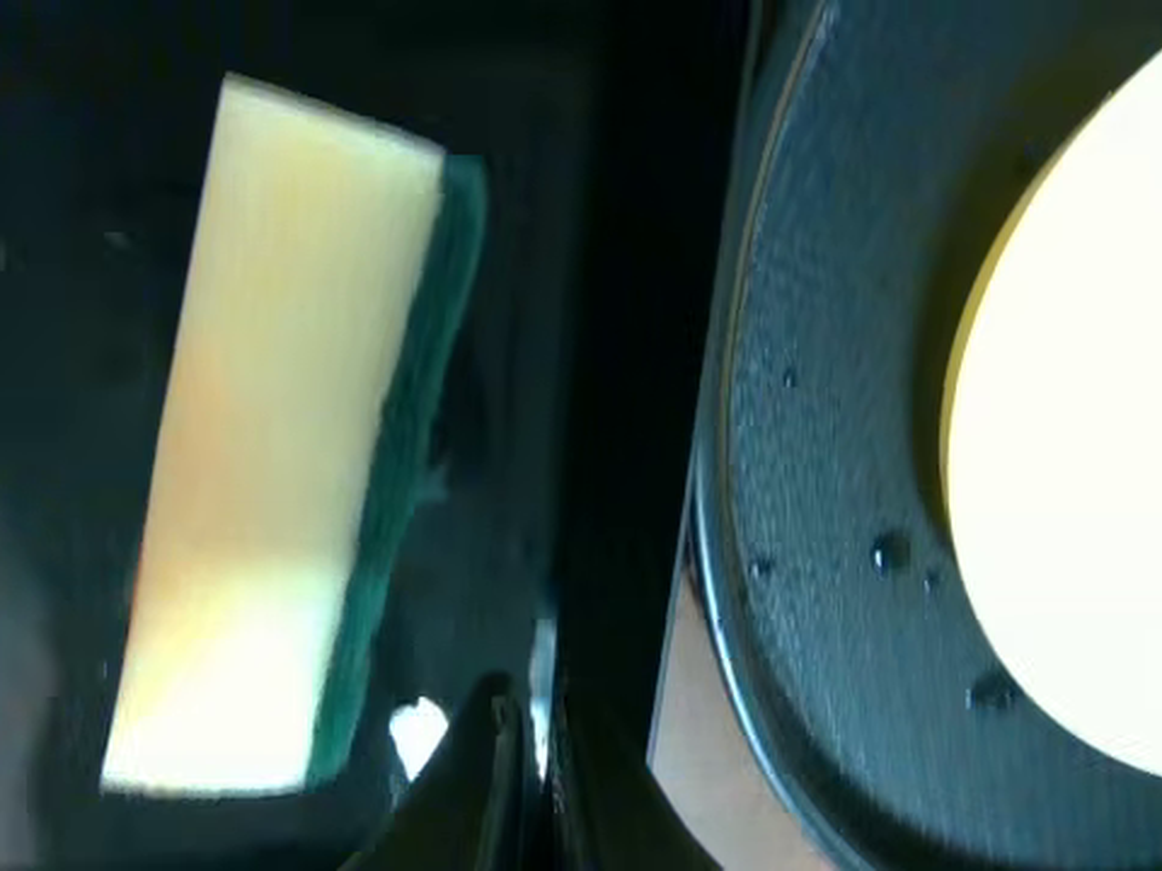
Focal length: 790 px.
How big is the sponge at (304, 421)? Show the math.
Physical size ≈ 14.1 cm
Endpoints: (237, 791), (359, 120)
Size in the image = sqrt((359 - 237)^2 + (791 - 120)^2) = 682 px
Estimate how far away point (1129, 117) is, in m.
0.152
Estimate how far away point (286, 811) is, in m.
0.175
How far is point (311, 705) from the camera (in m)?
0.170
